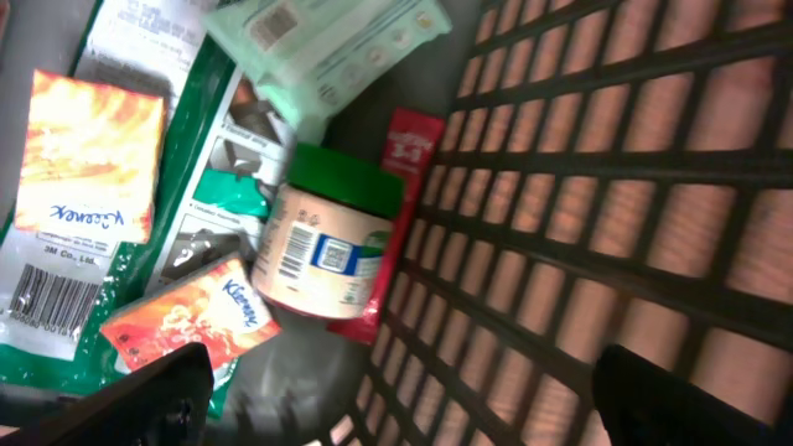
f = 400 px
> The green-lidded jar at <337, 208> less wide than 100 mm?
Yes.
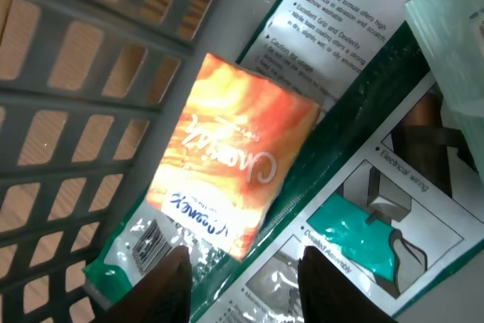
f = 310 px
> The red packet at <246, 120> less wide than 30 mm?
No.
